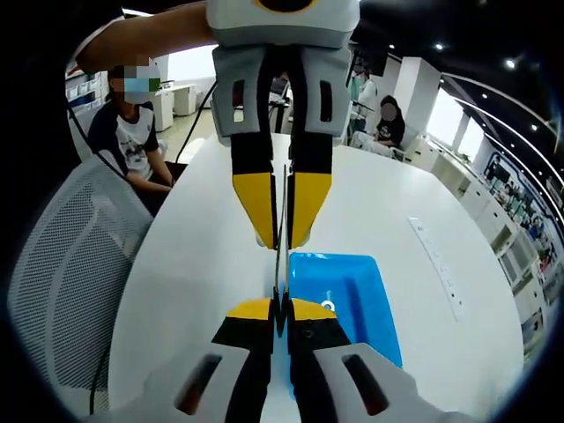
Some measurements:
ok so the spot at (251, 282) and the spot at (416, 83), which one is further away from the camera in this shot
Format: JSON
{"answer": "spot at (416, 83)"}
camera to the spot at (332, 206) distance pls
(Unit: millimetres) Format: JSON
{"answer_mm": 390}
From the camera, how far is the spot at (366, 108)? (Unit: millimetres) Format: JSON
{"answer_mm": 1475}
